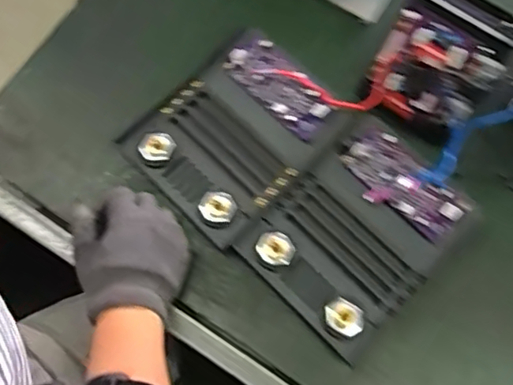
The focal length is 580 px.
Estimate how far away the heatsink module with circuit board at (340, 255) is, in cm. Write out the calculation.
Edge pixels: (316, 333), (459, 191)
Real span: about 18.4 cm
Apparent span = sqrt((459 - 316)^2 + (333 - 191)^2) = 202 px
Depth = focal length * real span / apparent span = 580 * 18.4 / 202 = 52.8 cm
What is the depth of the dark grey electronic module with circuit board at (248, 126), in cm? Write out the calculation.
Edge pixels: (300, 64), (168, 198)
Real span: about 18.3 cm
Apparent span = sqrt((300 - 168)^2 + (198 - 64)^2) = 188 px
Depth = focal length * real span / apparent span = 580 * 18.3 / 188 = 56.5 cm
